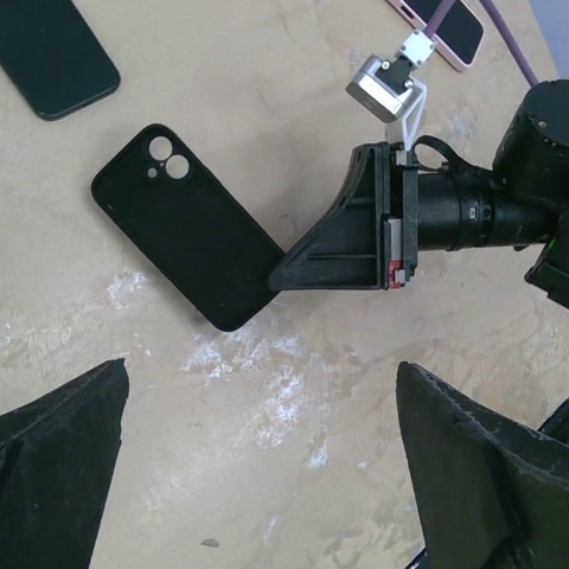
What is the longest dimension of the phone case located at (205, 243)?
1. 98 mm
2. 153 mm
2. 153 mm
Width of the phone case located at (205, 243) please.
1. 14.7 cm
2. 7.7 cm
2. 7.7 cm
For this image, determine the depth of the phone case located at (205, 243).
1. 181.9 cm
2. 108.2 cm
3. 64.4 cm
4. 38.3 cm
4. 38.3 cm
